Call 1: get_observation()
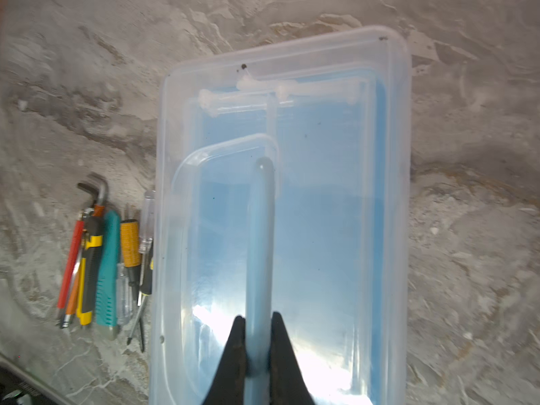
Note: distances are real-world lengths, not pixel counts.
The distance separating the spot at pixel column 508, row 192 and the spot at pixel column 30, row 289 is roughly 621mm.
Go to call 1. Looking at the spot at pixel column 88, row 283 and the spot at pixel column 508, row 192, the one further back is the spot at pixel column 88, row 283.
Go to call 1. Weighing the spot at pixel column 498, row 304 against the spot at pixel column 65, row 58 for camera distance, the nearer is the spot at pixel column 498, row 304.
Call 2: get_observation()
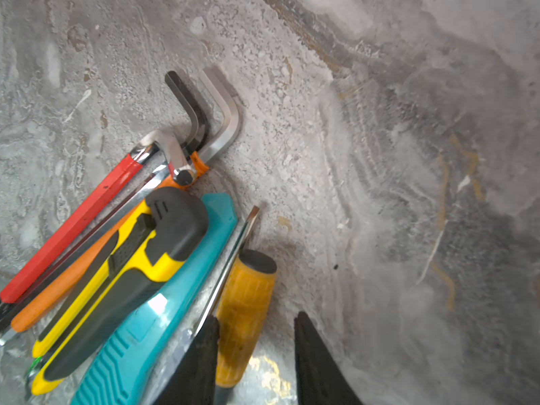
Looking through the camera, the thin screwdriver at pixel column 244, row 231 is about 119mm away.
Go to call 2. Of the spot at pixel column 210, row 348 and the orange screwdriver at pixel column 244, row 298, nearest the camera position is the spot at pixel column 210, row 348.
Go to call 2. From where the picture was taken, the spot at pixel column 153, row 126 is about 133mm away.
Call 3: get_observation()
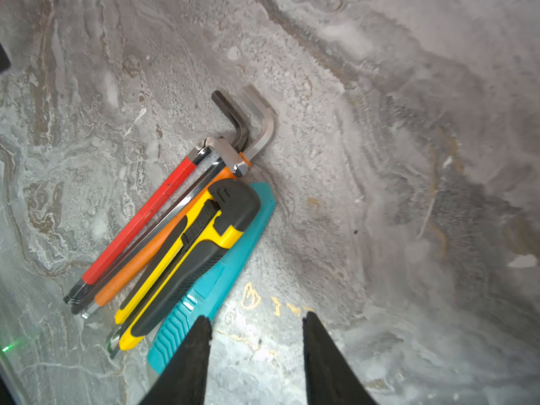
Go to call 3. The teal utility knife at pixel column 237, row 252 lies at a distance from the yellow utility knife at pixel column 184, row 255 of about 34mm.
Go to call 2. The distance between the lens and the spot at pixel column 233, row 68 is 127mm.
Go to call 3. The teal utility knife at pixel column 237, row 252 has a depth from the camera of 149mm.
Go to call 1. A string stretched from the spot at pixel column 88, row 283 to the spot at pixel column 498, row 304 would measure 436mm.
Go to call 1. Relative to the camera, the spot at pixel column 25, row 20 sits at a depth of 363mm.
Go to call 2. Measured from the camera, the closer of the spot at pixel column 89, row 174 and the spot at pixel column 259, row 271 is the spot at pixel column 259, row 271.
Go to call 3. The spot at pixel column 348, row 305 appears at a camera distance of 148mm.
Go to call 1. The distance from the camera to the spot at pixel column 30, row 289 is 339mm.
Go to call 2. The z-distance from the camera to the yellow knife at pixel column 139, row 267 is 97mm.
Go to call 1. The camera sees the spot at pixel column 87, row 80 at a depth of 322mm.
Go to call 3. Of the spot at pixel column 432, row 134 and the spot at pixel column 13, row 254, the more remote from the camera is the spot at pixel column 13, row 254.
